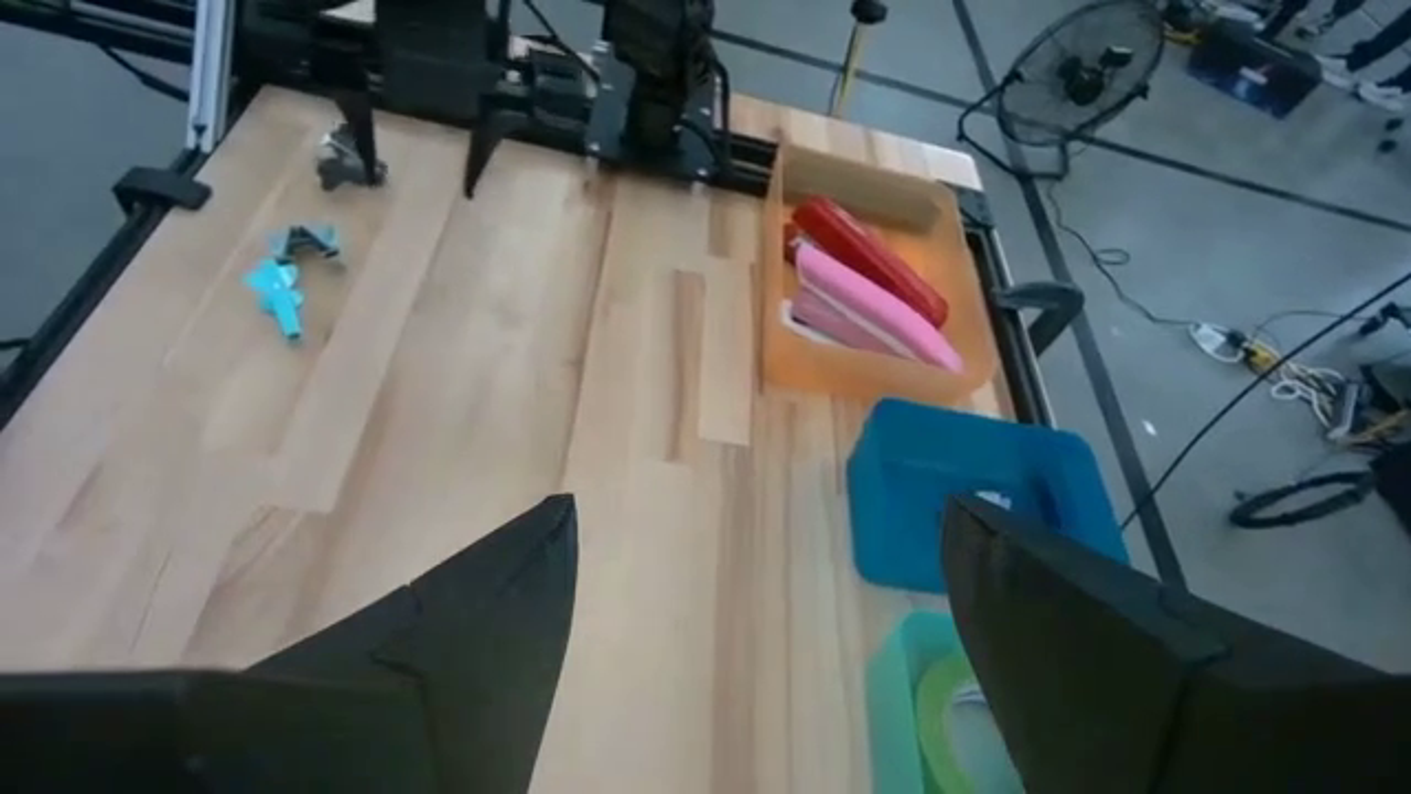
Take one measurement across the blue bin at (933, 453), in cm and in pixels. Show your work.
True size: about 19.8 cm
Edges: (849, 502), (1101, 479)
Size in pixels = sqrt((1101 - 849)^2 + (502 - 479)^2) = 253 px
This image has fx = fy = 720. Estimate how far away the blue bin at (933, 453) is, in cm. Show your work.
Distance from the camera = focal length * true size / size in pixels = 720 * 19.8 / 253 = 56.3 cm
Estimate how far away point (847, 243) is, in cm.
64.2
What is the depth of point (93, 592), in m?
0.390
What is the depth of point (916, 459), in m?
0.575
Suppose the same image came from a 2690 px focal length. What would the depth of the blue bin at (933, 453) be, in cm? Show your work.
Distance from the camera = focal length * true size / size in pixels = 2690 * 19.8 / 253 = 210.5 cm
